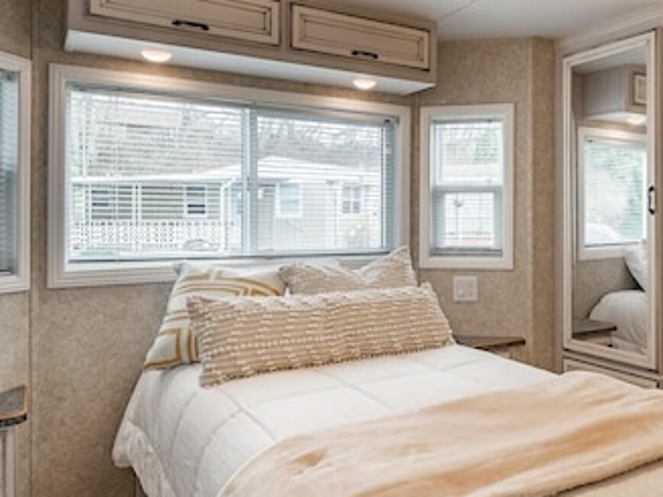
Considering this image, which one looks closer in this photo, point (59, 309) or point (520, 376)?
point (520, 376)

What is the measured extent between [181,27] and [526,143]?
1862 mm

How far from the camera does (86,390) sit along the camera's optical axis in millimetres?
2934

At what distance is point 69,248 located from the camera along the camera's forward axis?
2938 millimetres

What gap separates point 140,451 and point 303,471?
127 centimetres

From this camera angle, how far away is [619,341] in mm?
2986

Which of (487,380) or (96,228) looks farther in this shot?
(96,228)

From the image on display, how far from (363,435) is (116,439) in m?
1.65

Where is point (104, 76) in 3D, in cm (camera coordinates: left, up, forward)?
(98, 78, 291)

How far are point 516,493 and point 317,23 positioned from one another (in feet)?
7.74

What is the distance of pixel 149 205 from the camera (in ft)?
10.1

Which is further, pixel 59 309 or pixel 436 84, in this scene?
pixel 436 84

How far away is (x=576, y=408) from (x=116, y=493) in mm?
2202

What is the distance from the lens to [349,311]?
2545mm

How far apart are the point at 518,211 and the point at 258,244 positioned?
145 centimetres

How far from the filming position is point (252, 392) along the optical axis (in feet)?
6.92

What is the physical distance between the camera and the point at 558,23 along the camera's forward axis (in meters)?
3.01

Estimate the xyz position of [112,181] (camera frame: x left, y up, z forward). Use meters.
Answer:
(0.97, 0.32, 3.03)

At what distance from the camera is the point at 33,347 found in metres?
2.85

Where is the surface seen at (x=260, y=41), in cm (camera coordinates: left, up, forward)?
(30, 94, 280)

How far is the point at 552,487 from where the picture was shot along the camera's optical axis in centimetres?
121

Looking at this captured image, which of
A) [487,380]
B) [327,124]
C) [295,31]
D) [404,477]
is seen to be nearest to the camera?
[404,477]

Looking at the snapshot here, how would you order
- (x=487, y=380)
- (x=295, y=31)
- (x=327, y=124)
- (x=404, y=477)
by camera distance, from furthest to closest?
(x=327, y=124) > (x=295, y=31) > (x=487, y=380) > (x=404, y=477)
